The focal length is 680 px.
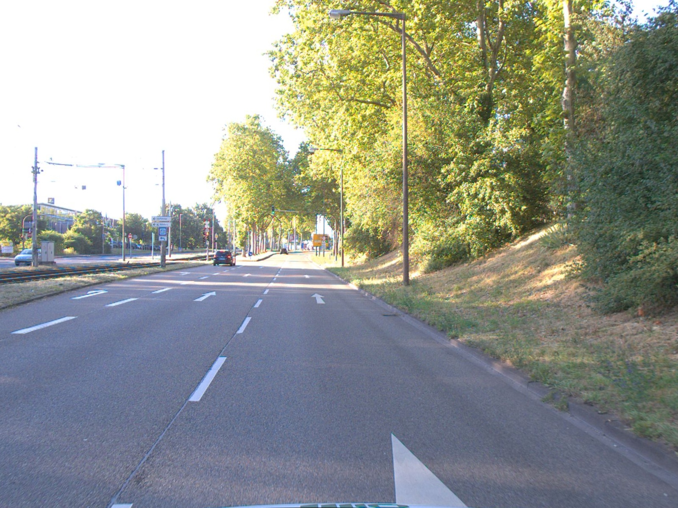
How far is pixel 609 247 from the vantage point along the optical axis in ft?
41.2

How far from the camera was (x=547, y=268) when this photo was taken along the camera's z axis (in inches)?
756

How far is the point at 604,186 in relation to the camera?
12633mm

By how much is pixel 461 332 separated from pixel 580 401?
216 inches

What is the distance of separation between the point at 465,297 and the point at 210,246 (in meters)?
57.6

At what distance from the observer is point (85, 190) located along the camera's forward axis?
5005 cm

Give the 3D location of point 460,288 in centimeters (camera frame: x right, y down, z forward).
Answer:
(383, 102, 2170)

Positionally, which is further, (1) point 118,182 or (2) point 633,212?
(1) point 118,182

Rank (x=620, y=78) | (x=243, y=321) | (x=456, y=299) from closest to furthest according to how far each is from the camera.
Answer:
1. (x=620, y=78)
2. (x=243, y=321)
3. (x=456, y=299)

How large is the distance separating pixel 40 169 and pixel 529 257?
38703 mm

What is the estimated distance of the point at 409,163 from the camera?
30374mm

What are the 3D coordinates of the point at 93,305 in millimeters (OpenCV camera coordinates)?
(-6859, 1381, 18930)

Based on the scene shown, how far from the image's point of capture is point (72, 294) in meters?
23.2

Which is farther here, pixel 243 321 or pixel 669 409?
pixel 243 321

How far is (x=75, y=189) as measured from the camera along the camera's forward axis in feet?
158

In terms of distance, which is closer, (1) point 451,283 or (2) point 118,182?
(1) point 451,283

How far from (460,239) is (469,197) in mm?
2023

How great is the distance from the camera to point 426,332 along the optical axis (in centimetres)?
1357

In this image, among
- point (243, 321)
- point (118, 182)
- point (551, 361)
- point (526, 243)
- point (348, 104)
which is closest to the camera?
point (551, 361)

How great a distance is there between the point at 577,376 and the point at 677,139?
447 centimetres

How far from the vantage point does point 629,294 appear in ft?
36.3

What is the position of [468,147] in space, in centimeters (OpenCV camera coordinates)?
(536, -419, 2848)

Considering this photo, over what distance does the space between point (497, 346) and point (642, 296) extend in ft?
8.07
